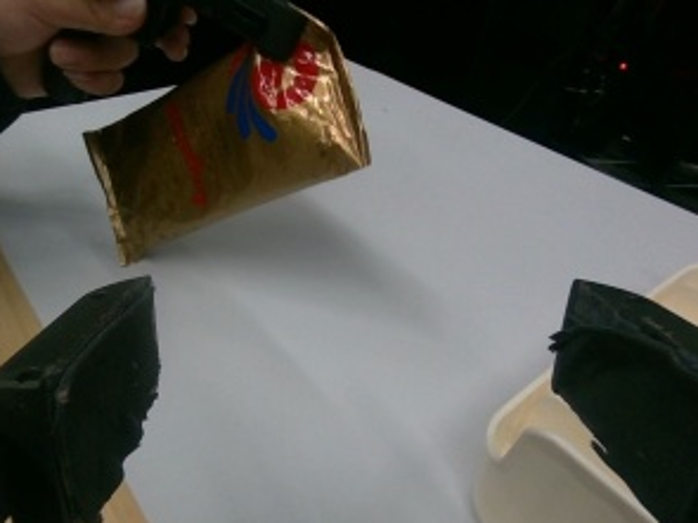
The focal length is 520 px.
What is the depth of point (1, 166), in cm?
44.7
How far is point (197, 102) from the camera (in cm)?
30.6
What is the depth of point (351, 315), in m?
0.328
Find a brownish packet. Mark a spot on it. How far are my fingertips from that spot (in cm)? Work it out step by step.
Where the fingertips would meet: at (345, 313), depth ≈ 11.2 cm
Brownish packet: at (251, 133), depth ≈ 28.3 cm
Ahead = object depth − fingertip depth = 28.3 − 11.2 = 17.1 cm
Right of the fingertips ≈ -3.8 cm
Down from the fingertips ≈ -8.9 cm
Distance = √(ahead² + right² + down²) = √(17.1² + (-3.8)² + (-8.9)²) = 19.6 cm
